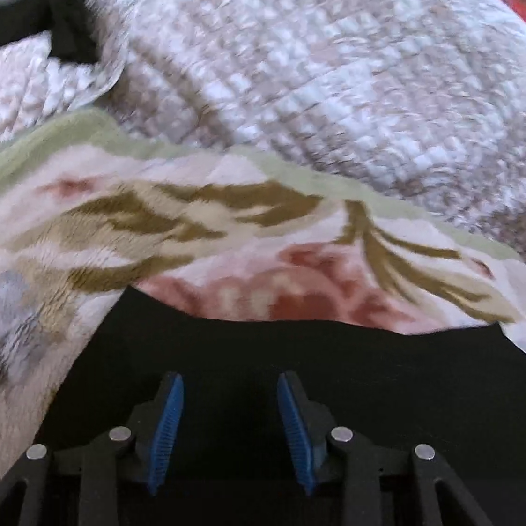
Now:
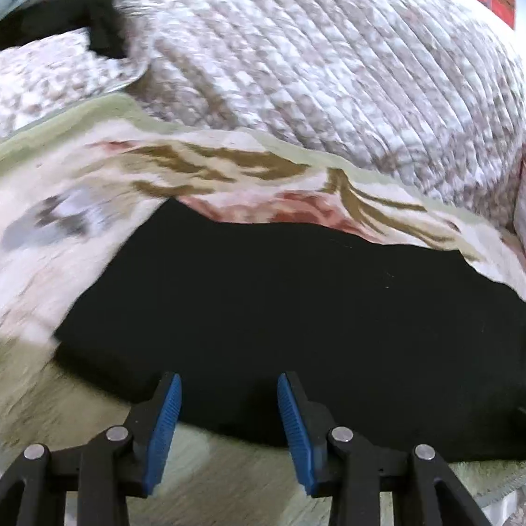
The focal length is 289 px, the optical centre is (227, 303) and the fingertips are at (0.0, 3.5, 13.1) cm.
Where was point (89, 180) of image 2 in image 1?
[22, 263]
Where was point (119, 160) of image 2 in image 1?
[60, 227]
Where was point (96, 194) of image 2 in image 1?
[26, 293]
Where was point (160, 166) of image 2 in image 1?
[116, 229]
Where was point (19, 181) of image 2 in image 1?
out of view
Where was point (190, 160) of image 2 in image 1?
[163, 211]
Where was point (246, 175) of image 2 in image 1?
[240, 222]
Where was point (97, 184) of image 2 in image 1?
[29, 273]
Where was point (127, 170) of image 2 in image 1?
[69, 246]
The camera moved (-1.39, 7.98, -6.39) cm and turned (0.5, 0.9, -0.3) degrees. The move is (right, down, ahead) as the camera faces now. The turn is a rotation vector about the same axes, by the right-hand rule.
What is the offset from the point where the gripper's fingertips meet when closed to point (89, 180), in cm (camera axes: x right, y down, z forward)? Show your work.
Same point in image 1: (22, 263)
Lens distortion: too large to triangulate
Depth by eye ≈ 20.7 cm
Right of the camera ≈ -11.7 cm
Down from the camera ≈ -10.4 cm
Offset = (right, down, depth) − fingertips = (-11.7, -10.4, 20.7) − (0.0, 3.5, 13.1) = (-11.7, -13.9, 7.6) cm
Between the fingers? no
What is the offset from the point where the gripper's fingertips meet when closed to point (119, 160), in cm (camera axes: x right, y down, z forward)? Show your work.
Same point in image 1: (60, 227)
Lens distortion: too large to triangulate
Depth by eye ≈ 22.4 cm
Right of the camera ≈ -9.8 cm
Down from the camera ≈ -12.9 cm
Offset = (right, down, depth) − fingertips = (-9.8, -12.9, 22.4) − (0.0, 3.5, 13.1) = (-9.8, -16.4, 9.3) cm
Between the fingers? no
